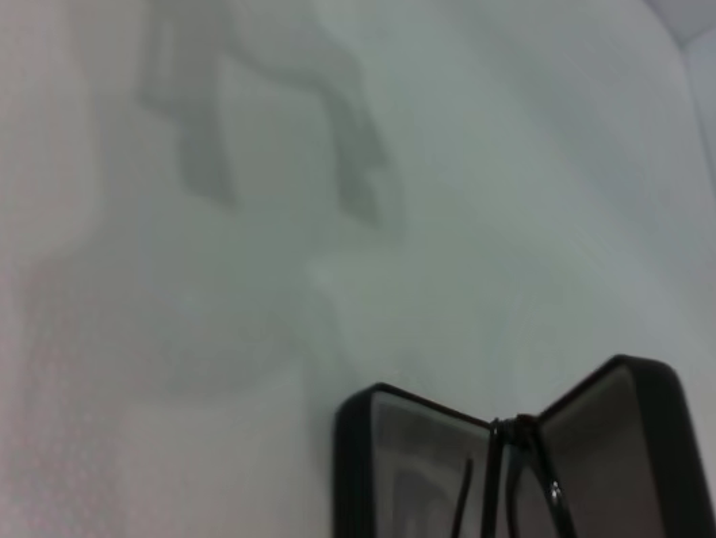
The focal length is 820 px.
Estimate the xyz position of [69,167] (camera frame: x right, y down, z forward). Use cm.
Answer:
(-6.4, -2.3, 18.6)

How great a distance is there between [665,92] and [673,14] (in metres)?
0.075

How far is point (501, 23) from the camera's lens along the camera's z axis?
0.376m

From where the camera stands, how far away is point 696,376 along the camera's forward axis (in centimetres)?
38.7

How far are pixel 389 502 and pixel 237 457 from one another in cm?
3.9

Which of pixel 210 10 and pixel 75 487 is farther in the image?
pixel 210 10

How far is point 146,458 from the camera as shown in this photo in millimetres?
175

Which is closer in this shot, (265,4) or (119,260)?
(119,260)

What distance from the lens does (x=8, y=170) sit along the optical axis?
176mm

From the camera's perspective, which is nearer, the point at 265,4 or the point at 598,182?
the point at 265,4

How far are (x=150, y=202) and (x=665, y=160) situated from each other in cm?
35.6

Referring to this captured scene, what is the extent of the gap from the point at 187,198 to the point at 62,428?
0.066 meters

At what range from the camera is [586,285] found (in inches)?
13.42

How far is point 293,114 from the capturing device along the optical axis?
245mm

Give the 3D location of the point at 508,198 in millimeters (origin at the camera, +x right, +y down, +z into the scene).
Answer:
(59, -28, 321)

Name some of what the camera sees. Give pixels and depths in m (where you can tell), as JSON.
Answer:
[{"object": "glasses", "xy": [500, 511]}, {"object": "open case", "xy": [391, 479], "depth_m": 0.203}]

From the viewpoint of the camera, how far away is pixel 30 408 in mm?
161

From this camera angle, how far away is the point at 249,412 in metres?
0.196
